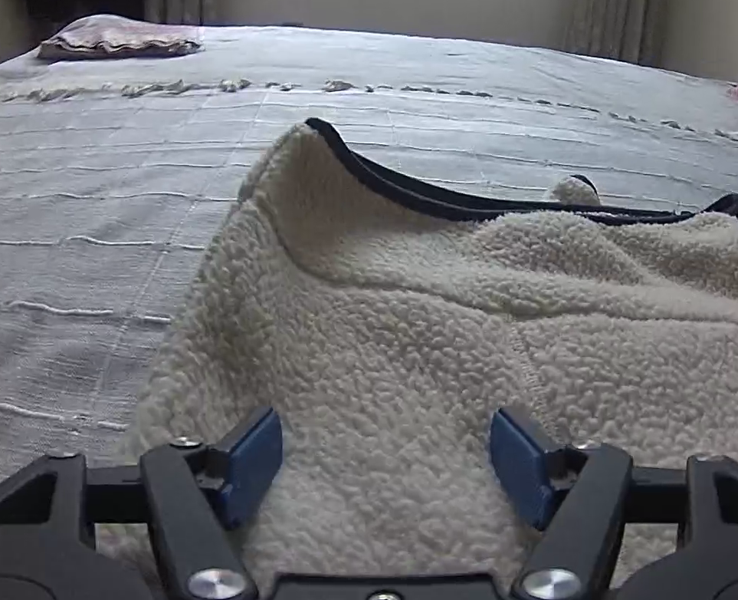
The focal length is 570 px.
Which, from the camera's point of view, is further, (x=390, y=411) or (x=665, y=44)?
(x=665, y=44)

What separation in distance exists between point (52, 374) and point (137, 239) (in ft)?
0.400

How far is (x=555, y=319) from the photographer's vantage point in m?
0.200

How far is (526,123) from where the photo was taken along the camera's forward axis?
62.6cm

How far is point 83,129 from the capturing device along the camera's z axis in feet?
1.735

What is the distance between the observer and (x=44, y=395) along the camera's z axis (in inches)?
8.33

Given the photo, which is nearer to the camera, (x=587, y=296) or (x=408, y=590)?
(x=408, y=590)

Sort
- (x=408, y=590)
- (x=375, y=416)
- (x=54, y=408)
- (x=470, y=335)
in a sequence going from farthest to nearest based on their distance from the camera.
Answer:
(x=54, y=408) > (x=470, y=335) > (x=375, y=416) > (x=408, y=590)

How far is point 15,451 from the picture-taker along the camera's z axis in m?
0.184

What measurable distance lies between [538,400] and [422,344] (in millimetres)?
41

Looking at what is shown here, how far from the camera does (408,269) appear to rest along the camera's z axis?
0.739 ft

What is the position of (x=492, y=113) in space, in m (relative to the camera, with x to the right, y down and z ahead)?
(0.150, -0.228, 0.659)

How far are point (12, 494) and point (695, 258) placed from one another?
283mm

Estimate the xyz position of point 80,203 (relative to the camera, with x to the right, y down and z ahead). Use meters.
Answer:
(-0.204, -0.067, 0.362)

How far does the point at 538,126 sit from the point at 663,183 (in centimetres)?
17.4

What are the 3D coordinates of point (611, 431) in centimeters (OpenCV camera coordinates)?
(7.0, 3.8, 15.0)

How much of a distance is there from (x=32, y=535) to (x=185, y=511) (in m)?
0.024

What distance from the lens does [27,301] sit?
26.3 centimetres

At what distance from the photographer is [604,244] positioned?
0.858 ft

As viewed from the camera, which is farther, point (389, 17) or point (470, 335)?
point (389, 17)

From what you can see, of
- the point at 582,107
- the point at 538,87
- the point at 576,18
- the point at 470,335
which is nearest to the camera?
the point at 470,335

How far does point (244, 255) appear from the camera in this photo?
0.195 m

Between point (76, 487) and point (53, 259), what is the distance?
26.1 centimetres
